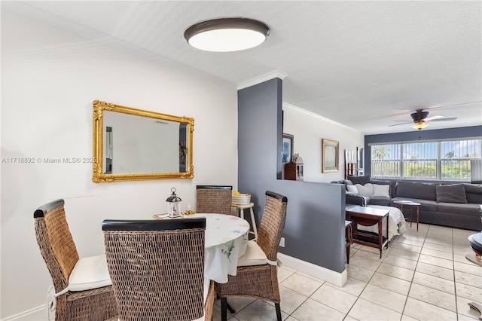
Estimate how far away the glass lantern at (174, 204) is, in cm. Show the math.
Edge pixels: (174, 187), (174, 217)
True size ≈ 27.8 cm
Size in pixels = 217 - 187 = 30 px
Focal length ≈ 220 px
Depth = focal length * true size / size in pixels = 220 * 27.8 / 30 = 203.9 cm
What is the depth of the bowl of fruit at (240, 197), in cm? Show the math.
Edge pixels: (231, 197), (250, 197)
True size ≈ 24.7 cm
Size in pixels = 250 - 231 = 19 px
Depth = focal length * true size / size in pixels = 220 * 24.7 / 19 = 286.0 cm
